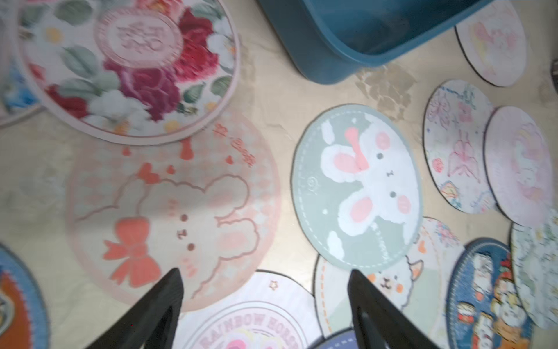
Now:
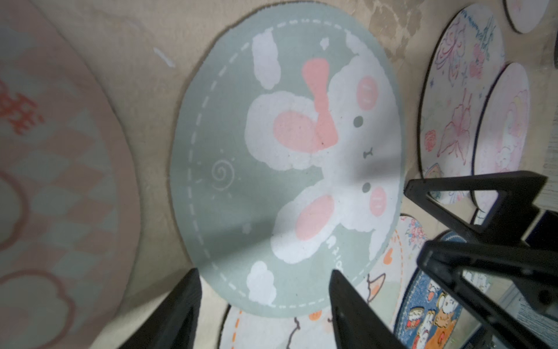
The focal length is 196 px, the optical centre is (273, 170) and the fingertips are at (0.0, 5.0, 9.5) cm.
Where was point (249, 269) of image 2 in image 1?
[328, 234]
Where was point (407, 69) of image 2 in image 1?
[407, 124]
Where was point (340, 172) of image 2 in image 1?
[373, 184]
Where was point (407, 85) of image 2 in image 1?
[410, 133]
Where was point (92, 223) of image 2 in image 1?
[266, 201]
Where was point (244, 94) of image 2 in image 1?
[319, 147]
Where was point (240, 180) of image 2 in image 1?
[320, 186]
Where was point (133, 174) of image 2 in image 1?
[279, 182]
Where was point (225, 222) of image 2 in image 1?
[315, 207]
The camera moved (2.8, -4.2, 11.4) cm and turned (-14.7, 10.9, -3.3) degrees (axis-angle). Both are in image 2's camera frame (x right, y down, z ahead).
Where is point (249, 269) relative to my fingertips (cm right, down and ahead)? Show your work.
In image 1: (328, 234)
Lens distortion: small
With the camera's turn undone = (328, 234) rotated by (14.7, -10.9, 3.3) degrees = (285, 182)
Parallax in y = 182 - 269 = -87 px
Pixels from centre = 182 - 170 = 12 px
Depth = (focal length × move down - pixels from centre × move ahead) / parallax = (196 × (-4.2) - 12 × 11.4) / (-87) = (-823.2 - 136.8) / (-87) = -960 / (-87) = 11.0 cm
Right of the camera ≈ -1.3 cm
Down from the camera ≈ 5.2 cm
From the fingertips = (right, down, depth) - fingertips = (-1.3, 5.2, 11.0) - (0.0, 5.0, 9.5) = (-1.3, 0.2, 1.5) cm
Would the fingertips close on that exact spot? maybe
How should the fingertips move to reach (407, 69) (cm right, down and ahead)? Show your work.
In image 1: (407, 124)
Lens distortion: small
With the camera's turn undone = (407, 124) rotated by (14.7, -10.9, 3.3) degrees = (371, 82)
Parallax in x = 371 - 407 = -36 px
Pixels from centre = 371 - 273 = 98 px
Depth = (focal length × move right - pixels from centre × move ahead) / parallax = (196 × 2.8 - 98 × 11.4) / (-36) = (548.8 - 1117.2) / (-36) = -568.4 / (-36) = 15.8 cm
Right of the camera ≈ 10.9 cm
Down from the camera ≈ -7.7 cm
From the fingertips = (right, down, depth) - fingertips = (10.9, -7.7, 15.8) - (0.0, 5.0, 9.5) = (10.9, -12.7, 6.3) cm
Would the fingertips close on that exact spot? no
